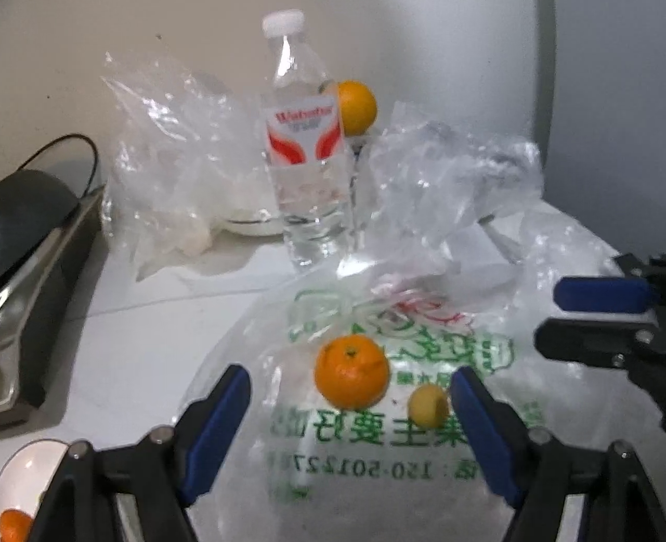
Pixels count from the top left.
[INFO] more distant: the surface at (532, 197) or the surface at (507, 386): the surface at (532, 197)
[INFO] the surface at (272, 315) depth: 0.185 m
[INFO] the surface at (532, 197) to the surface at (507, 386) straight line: 0.147 m
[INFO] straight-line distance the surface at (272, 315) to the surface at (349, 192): 0.123 m
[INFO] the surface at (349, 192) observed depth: 0.254 m
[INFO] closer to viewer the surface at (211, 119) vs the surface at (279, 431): the surface at (279, 431)
